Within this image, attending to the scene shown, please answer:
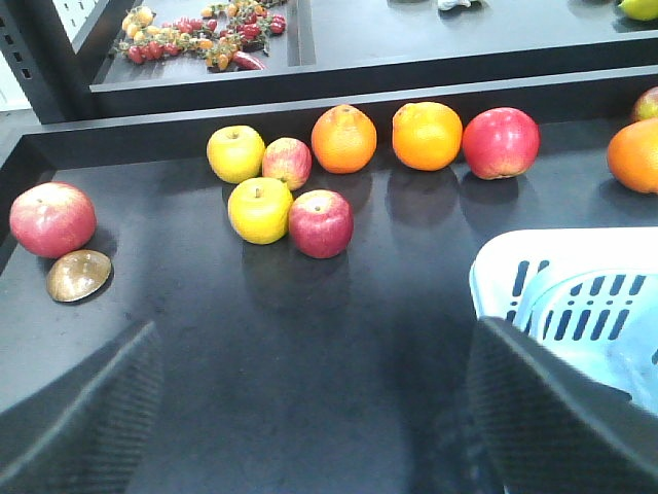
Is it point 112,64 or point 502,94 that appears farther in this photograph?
point 112,64

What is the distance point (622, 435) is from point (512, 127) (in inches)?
24.15

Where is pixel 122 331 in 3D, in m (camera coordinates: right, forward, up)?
(-0.211, 0.558, -0.117)

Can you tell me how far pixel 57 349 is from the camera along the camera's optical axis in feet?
1.798

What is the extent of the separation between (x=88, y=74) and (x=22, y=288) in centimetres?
49.8

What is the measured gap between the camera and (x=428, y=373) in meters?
0.497

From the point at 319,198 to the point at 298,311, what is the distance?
0.133 metres

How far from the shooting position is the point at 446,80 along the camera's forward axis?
0.828 metres

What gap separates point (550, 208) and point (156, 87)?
1.984 feet

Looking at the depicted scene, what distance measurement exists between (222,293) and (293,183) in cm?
18.1

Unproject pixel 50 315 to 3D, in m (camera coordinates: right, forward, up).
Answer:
(-0.301, 0.583, -0.103)

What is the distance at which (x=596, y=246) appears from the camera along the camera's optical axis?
1.317ft

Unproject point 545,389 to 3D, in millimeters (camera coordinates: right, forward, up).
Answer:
(39, 88, -28)

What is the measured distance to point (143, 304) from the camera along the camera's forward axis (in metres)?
0.585

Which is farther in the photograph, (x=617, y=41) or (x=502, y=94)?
(x=617, y=41)

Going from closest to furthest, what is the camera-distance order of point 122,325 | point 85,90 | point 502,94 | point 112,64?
1. point 122,325
2. point 502,94
3. point 85,90
4. point 112,64

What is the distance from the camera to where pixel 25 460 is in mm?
68

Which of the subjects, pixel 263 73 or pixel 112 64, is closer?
pixel 263 73

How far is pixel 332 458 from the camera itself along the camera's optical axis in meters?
0.446

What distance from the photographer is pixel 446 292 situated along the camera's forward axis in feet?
1.852

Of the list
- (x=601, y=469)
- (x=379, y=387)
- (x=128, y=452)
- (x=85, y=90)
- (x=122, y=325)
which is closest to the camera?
(x=601, y=469)

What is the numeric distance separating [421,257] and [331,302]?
0.403 feet

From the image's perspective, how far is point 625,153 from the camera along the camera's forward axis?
619 mm
